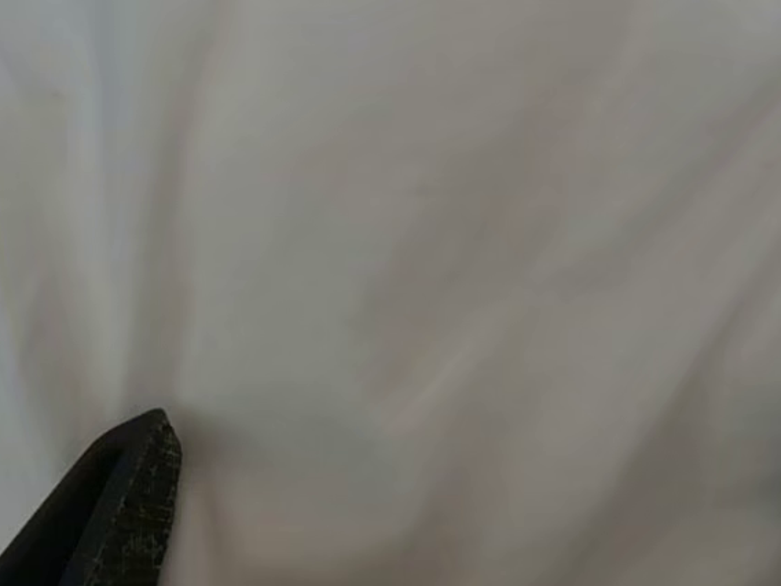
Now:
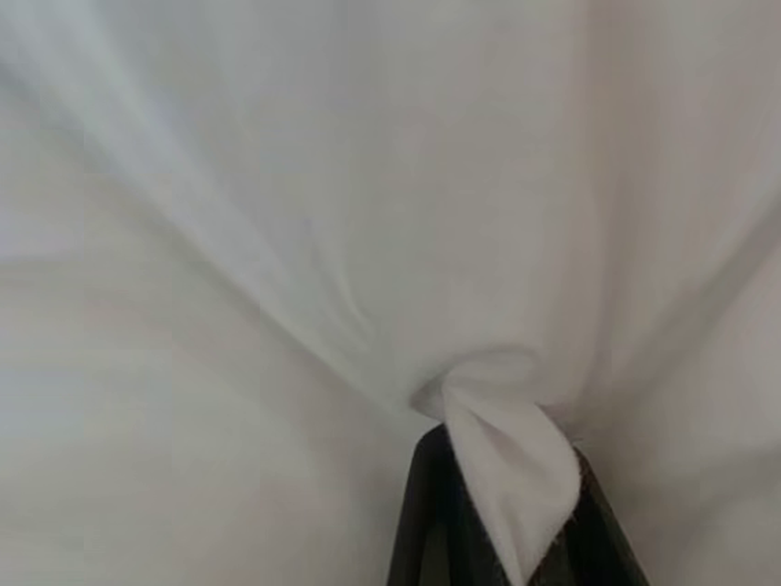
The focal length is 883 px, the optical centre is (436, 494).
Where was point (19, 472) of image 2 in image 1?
out of view
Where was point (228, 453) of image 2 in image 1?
out of view
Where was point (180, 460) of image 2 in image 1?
out of view
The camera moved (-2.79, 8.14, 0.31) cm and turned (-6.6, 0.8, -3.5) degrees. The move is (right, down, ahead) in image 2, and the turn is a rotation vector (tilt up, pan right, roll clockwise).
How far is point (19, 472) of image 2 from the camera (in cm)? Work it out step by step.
In image 1: out of view, so can't triangulate
Depth ≈ 15.8 cm
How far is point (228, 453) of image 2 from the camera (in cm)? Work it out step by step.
In image 1: out of view, so can't triangulate
Depth ≈ 15.8 cm
